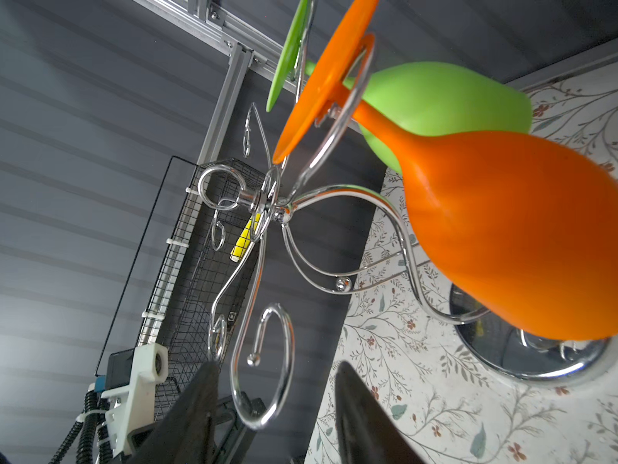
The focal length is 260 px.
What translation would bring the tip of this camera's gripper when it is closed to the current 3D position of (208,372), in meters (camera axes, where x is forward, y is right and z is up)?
(-0.014, -0.019, 0.006)

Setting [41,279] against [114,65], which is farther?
[114,65]

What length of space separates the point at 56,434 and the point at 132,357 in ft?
1.187

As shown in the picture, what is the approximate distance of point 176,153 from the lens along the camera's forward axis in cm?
44.7

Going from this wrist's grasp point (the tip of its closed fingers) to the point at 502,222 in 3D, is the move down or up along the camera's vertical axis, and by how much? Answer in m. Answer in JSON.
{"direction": "up", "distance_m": 0.052}

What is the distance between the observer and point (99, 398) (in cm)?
21.7

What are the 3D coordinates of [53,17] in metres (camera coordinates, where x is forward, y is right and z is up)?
(0.355, -0.403, 0.318)

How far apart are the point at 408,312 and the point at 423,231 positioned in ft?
1.165

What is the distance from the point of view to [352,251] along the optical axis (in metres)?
0.629

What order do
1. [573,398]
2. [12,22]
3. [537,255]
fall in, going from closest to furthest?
[537,255], [573,398], [12,22]

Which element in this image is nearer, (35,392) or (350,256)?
(35,392)

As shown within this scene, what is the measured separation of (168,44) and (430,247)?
53.6 centimetres

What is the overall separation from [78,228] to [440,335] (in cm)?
58.1

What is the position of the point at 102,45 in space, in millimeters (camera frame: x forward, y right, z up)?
(387, -344, 293)

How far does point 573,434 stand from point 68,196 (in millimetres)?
676

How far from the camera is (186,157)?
45.5 centimetres

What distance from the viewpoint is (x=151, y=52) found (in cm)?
42.0

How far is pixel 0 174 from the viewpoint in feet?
1.100

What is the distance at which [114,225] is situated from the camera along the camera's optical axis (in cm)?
40.9

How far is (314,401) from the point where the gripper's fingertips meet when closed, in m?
0.602

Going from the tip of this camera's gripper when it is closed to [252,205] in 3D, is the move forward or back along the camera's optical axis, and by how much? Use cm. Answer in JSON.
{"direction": "forward", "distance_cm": 9.4}

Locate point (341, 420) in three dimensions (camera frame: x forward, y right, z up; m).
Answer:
(0.091, 0.010, -0.060)

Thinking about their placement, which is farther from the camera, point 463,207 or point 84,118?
point 84,118

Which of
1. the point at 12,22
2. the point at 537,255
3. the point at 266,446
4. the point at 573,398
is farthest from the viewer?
the point at 266,446

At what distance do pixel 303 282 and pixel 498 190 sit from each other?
0.486 m

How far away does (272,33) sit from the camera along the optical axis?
0.463 m

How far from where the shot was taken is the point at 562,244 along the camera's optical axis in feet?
0.373
